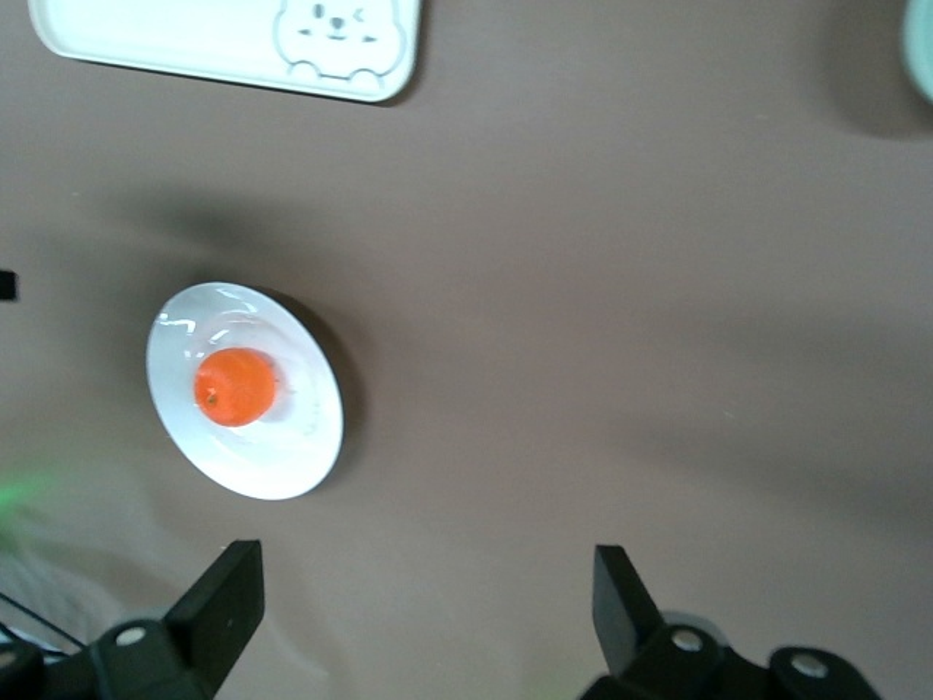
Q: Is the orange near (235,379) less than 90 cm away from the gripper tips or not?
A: Yep.
